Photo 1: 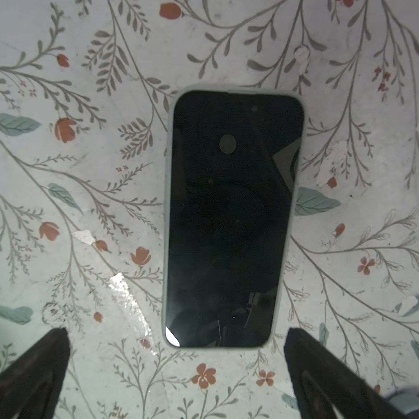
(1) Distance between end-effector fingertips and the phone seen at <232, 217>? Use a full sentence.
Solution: The phone seen at <232, 217> lies roughly 7.3 cm from the fingertips.
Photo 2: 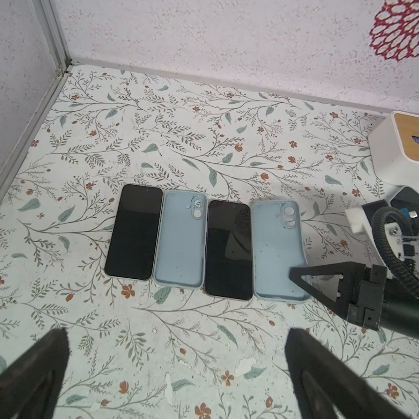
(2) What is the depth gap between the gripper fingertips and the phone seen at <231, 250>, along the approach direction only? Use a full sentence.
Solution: The approach-axis offset between the TCP and the phone seen at <231, 250> is 23.1 cm.
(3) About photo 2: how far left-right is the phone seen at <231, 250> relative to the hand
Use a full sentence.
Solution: The left/right displacement of the phone seen at <231, 250> relative to the tool tip is 7.7 cm to the right.
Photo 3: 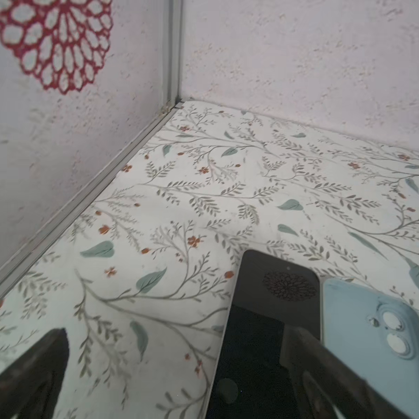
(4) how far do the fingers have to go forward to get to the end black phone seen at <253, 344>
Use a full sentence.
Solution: Looking down the gripper's axis, the fingertips are behind the end black phone seen at <253, 344> by 5.1 cm.
